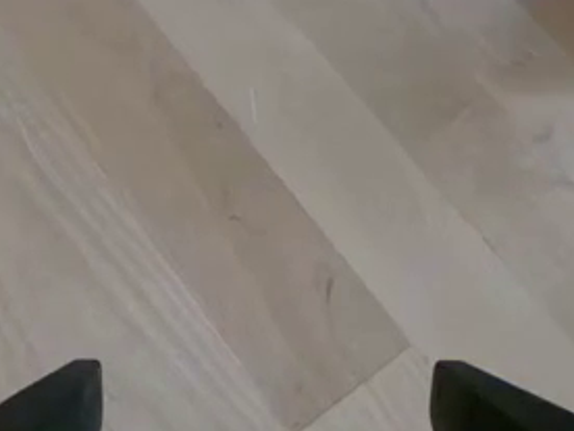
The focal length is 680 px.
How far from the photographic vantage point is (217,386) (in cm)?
18.2

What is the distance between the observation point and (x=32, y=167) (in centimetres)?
19.8

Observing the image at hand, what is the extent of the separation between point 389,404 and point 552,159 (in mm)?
116

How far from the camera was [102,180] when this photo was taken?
203mm

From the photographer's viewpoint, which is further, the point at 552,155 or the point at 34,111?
the point at 552,155

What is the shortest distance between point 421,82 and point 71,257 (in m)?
0.14

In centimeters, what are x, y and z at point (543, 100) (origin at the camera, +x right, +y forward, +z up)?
(9.5, 27.0, 4.2)

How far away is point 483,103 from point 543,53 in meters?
0.04

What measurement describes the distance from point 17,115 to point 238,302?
91 mm

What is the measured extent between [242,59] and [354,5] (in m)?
0.06

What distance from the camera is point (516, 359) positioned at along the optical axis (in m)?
0.21

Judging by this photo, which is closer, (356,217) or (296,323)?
(296,323)

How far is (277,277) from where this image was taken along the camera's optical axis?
20.3cm

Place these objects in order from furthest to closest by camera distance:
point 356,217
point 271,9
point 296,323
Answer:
point 271,9, point 356,217, point 296,323

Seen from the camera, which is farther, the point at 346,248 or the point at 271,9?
the point at 271,9

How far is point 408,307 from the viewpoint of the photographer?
0.690 feet

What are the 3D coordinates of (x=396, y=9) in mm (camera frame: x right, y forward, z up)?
(41, 274, 79)

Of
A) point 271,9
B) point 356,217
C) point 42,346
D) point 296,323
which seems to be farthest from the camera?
point 271,9

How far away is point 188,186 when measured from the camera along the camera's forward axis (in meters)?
0.21

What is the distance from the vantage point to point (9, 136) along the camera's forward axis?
20.2 centimetres

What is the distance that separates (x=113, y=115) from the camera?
0.707ft

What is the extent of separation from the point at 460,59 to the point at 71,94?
146 mm

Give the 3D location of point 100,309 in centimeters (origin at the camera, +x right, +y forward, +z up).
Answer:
(-5.2, 18.3, -2.6)
